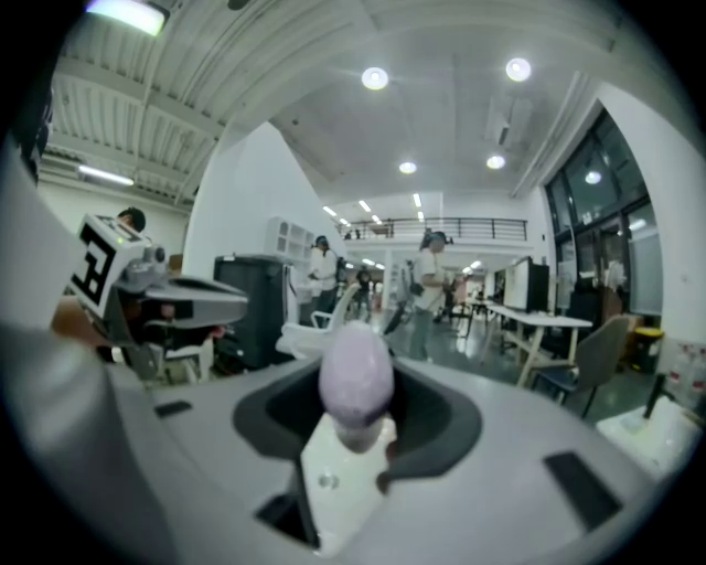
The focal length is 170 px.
### Say the depth of the spot at pixel (436, 306).
roughly 157 centimeters

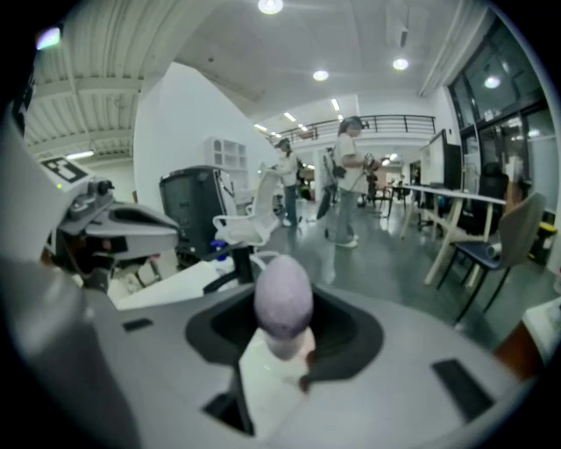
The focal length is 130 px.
### Say the depth of the spot at pixel (236, 188).
roughly 282 centimeters

